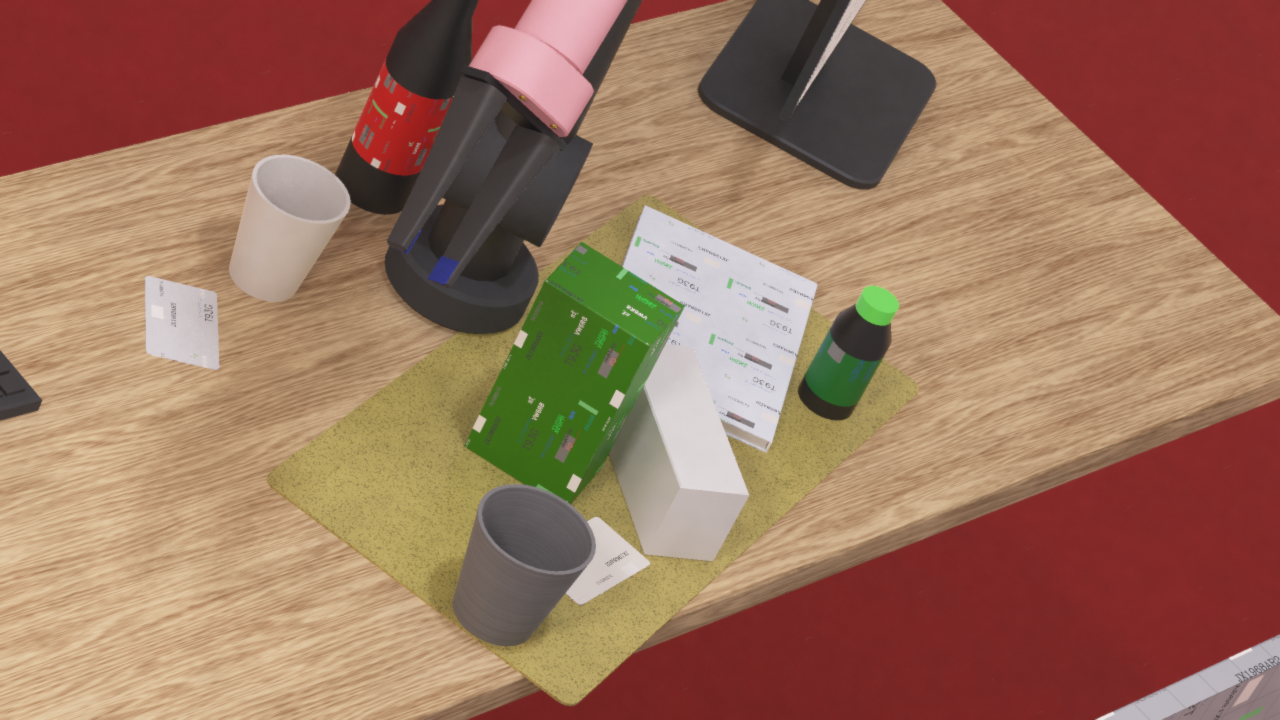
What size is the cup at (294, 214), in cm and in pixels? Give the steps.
True size ~ 10.6 cm
Endpoints: (273, 301), (308, 160)
Size in pixels = sqrt((308 - 273)**2 + (301 - 160)**2) = 145 px
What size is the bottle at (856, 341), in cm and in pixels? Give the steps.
True size ~ 11.2 cm
Endpoints: (817, 414), (885, 290)
Size in pixels = sqrt((885 - 817)**2 + (414 - 290)**2) = 141 px
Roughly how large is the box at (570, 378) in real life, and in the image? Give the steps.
True size ~ 17.4 cm
Endpoints: (518, 480), (626, 270)
Size in pixels = sqrt((626 - 518)**2 + (480 - 270)**2) = 236 px
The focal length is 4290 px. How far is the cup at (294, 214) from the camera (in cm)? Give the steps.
Distance from the camera = focal length * true size / size in pixels = 4290 * 10.6 / 145 = 313.6 cm
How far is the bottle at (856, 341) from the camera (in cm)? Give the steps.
Distance from the camera = focal length * true size / size in pixels = 4290 * 11.2 / 141 = 340.8 cm
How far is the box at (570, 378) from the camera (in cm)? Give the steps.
Distance from the camera = focal length * true size / size in pixels = 4290 * 17.4 / 236 = 316.3 cm
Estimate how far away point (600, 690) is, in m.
4.012
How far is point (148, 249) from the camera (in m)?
3.106
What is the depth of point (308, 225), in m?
3.058
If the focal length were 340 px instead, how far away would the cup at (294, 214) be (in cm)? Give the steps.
Distance from the camera = focal length * true size / size in pixels = 340 * 10.6 / 145 = 24.9 cm
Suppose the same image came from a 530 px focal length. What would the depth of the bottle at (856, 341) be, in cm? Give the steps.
Distance from the camera = focal length * true size / size in pixels = 530 * 11.2 / 141 = 42.1 cm
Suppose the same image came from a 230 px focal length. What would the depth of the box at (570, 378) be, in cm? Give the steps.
Distance from the camera = focal length * true size / size in pixels = 230 * 17.4 / 236 = 17.0 cm
